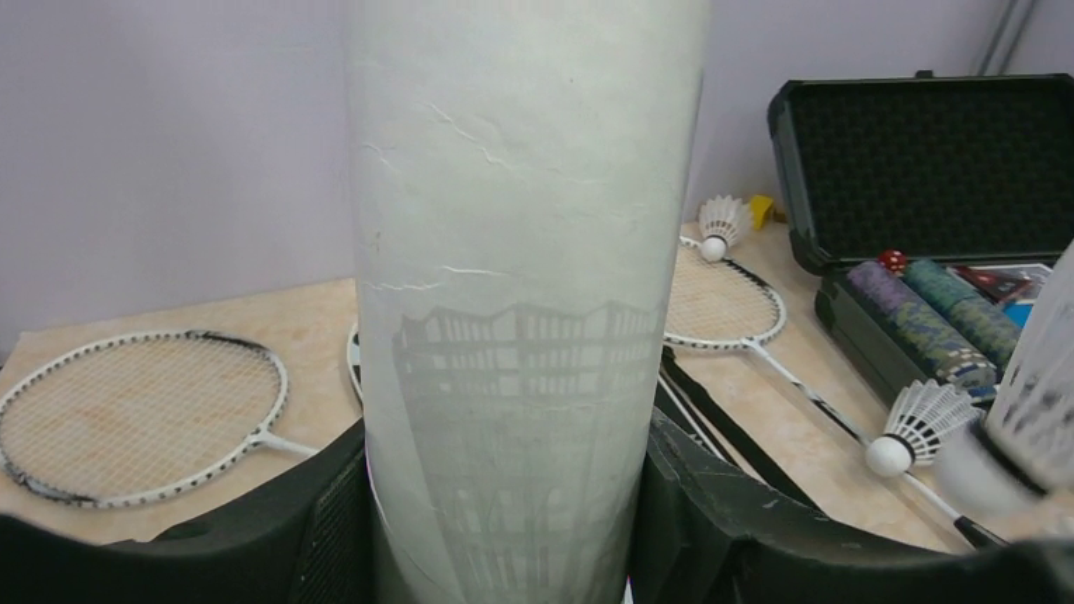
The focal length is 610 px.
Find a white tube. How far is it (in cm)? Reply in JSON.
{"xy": [527, 99], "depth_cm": 7.7}
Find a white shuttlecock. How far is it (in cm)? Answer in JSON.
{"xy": [931, 408], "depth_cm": 42.2}
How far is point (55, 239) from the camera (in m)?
0.553
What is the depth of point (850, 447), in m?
0.465
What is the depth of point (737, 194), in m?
0.782
